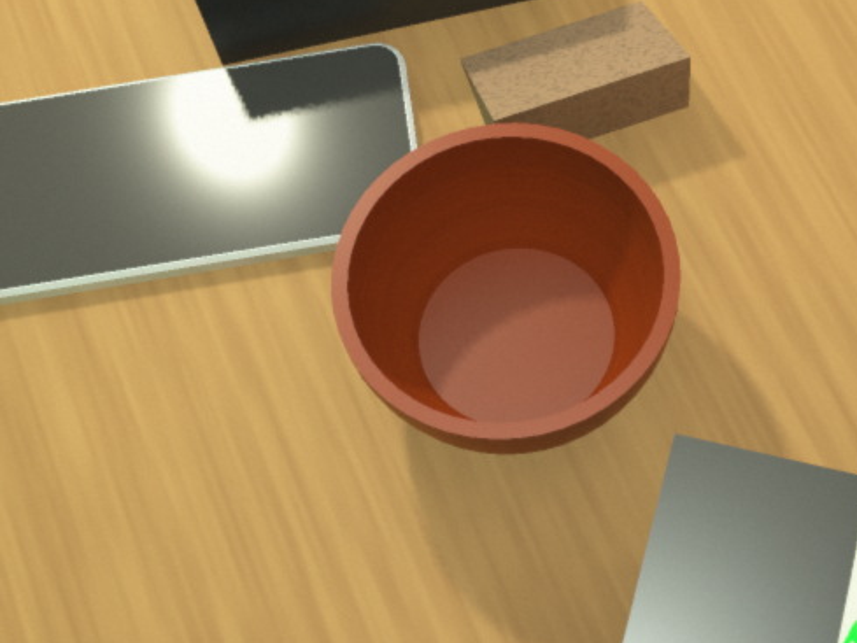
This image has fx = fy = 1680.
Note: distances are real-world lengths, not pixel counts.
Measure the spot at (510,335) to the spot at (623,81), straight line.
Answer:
3.5 inches
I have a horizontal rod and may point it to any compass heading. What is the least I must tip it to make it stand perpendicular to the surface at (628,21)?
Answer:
56 deg
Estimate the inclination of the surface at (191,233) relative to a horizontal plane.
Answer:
0 deg
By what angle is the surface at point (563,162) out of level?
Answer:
83 deg
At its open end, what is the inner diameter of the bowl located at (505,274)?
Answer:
3.6 inches
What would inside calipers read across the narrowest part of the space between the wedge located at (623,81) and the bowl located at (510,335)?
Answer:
0.7 inches
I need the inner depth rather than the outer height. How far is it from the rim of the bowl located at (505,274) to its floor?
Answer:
1.7 inches
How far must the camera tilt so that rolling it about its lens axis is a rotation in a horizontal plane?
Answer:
25 deg
